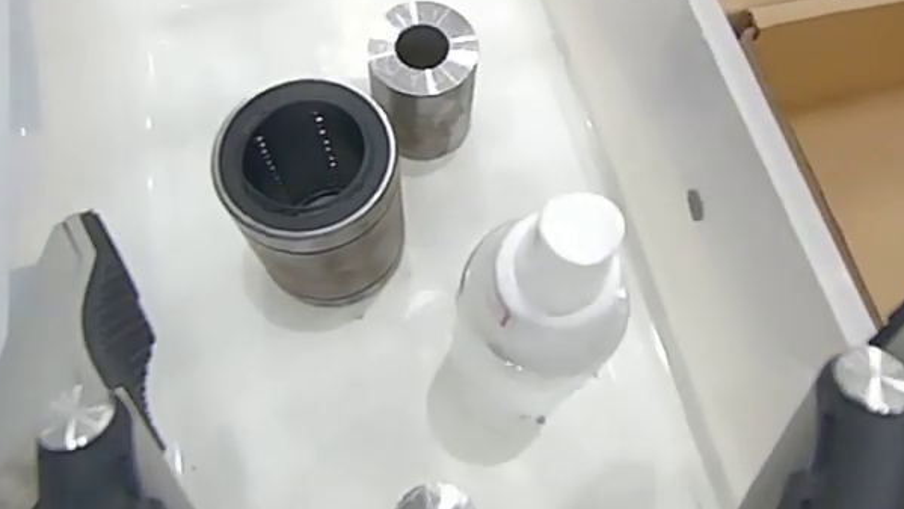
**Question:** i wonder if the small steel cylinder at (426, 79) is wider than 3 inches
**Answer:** No.

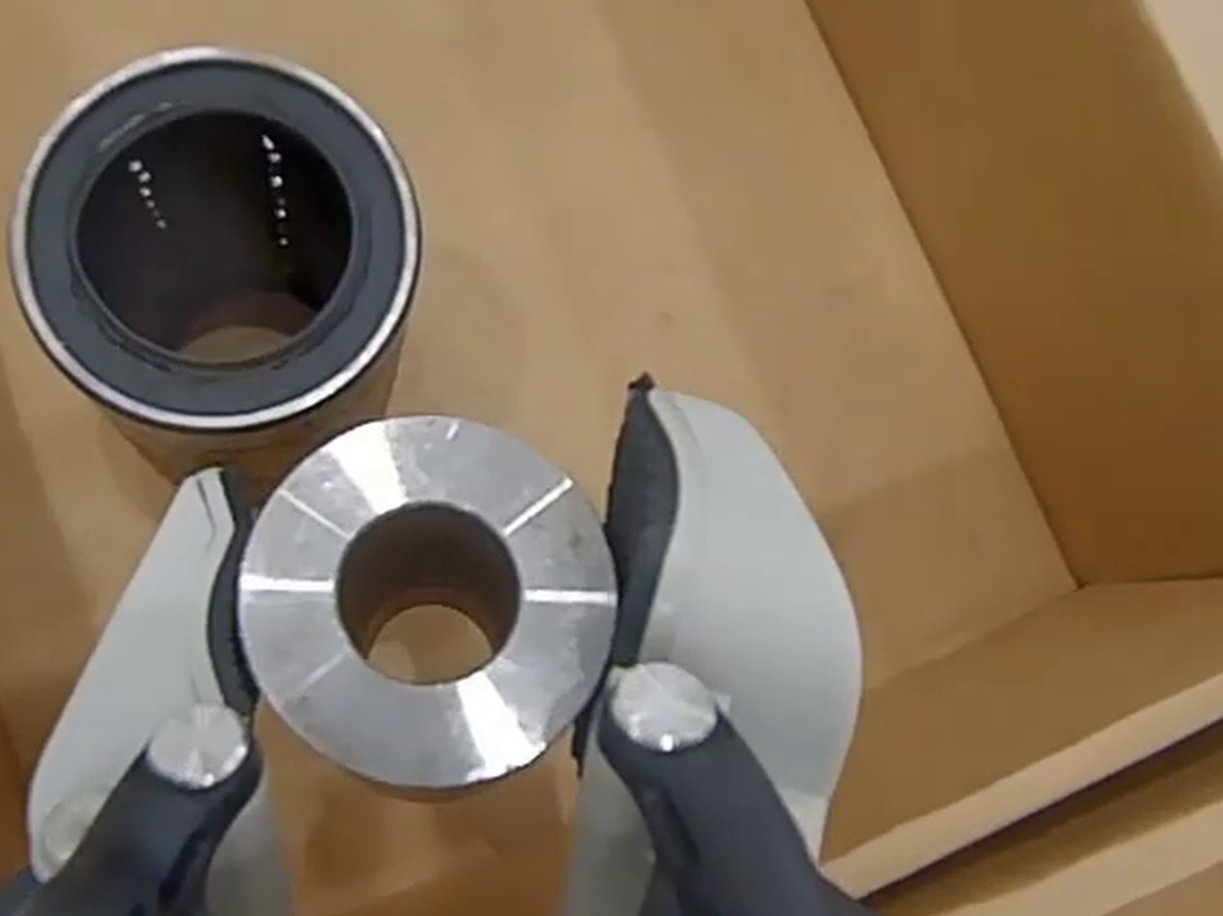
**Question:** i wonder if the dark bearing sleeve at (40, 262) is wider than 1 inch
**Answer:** Yes.

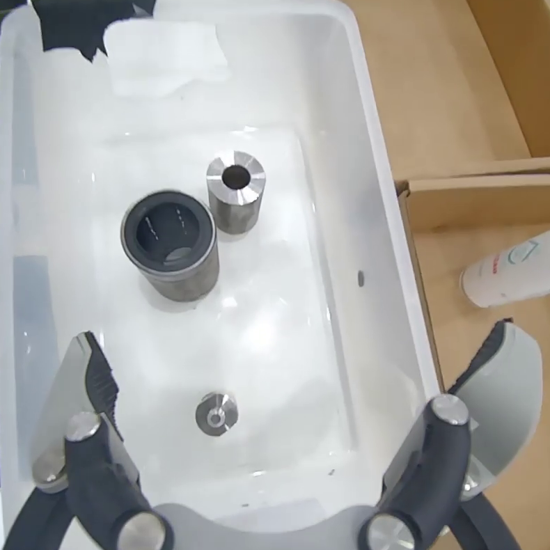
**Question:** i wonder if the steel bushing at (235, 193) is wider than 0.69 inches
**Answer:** Yes.

